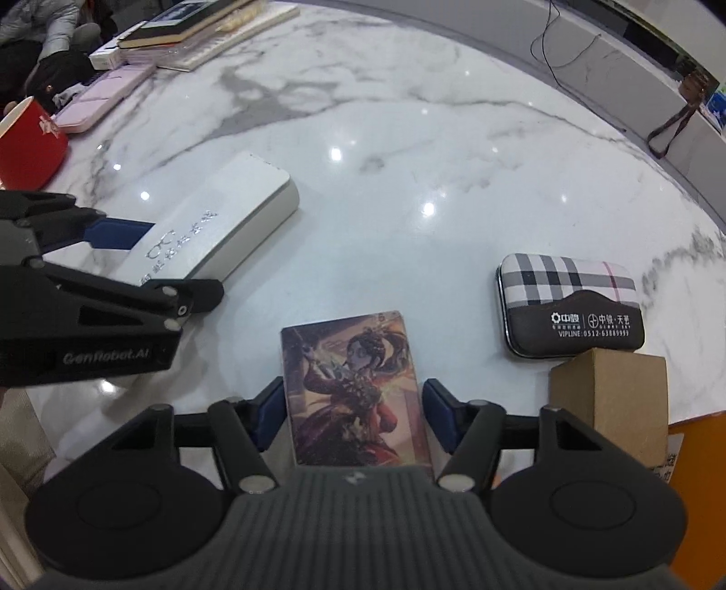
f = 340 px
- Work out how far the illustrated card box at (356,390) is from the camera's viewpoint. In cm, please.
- 12.6 centimeters
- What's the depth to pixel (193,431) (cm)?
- 8.1 centimeters
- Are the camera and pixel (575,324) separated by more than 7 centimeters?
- yes
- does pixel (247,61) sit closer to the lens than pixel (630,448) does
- no
